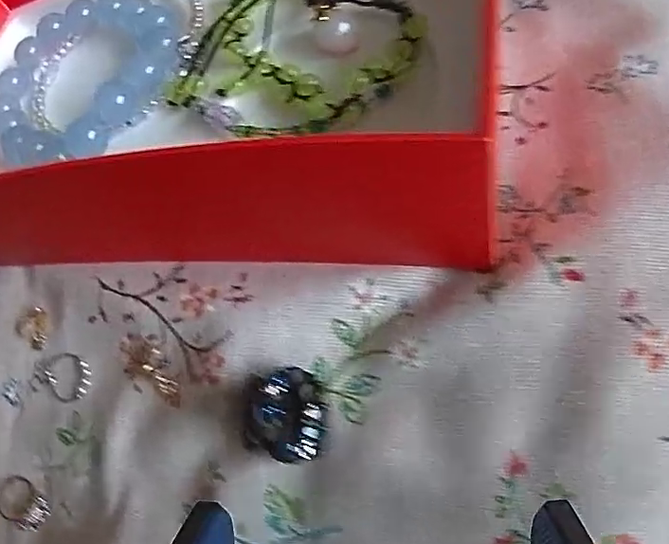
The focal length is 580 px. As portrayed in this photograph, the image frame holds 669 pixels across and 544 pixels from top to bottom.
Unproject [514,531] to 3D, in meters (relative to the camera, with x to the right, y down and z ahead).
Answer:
(0.047, 0.068, 0.138)

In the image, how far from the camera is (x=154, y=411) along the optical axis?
178 mm

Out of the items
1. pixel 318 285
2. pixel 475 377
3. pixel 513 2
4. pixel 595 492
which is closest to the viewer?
pixel 595 492

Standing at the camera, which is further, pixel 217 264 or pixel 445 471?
pixel 217 264

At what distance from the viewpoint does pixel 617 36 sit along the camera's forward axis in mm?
178

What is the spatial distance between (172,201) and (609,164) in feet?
0.410

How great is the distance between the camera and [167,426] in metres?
0.175

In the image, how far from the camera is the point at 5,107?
18.5 centimetres

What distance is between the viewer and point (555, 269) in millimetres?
154

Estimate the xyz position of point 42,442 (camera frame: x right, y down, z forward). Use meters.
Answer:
(-0.108, 0.057, 0.188)

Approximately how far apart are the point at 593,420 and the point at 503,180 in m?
0.078

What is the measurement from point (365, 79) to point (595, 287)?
8.3 cm

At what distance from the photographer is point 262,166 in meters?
0.127

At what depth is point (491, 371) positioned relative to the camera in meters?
0.153

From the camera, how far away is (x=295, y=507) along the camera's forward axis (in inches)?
6.24

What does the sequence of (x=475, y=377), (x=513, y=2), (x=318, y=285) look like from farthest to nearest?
1. (x=513, y=2)
2. (x=318, y=285)
3. (x=475, y=377)

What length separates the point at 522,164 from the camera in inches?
6.87

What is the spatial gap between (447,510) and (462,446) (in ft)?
0.059

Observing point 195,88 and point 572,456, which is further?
point 195,88

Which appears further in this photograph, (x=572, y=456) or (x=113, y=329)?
(x=113, y=329)

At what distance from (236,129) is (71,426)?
117 mm

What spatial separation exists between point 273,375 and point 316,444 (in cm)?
2.3

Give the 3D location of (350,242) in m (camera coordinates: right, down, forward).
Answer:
(0.004, -0.008, 0.159)
